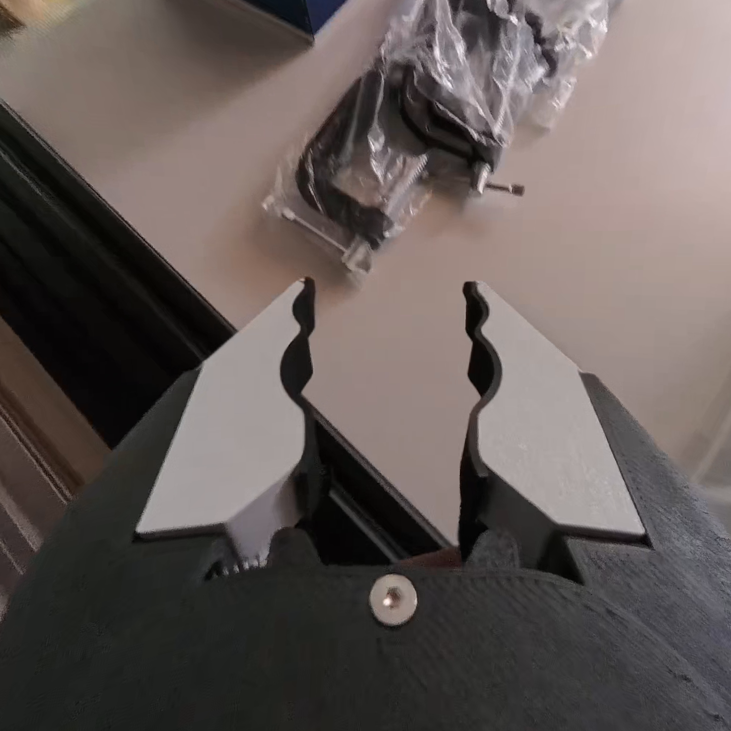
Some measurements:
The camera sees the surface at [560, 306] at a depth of 24.7 cm.
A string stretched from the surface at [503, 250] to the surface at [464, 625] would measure 24.9 cm.
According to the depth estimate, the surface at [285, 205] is 26.7 cm from the camera.
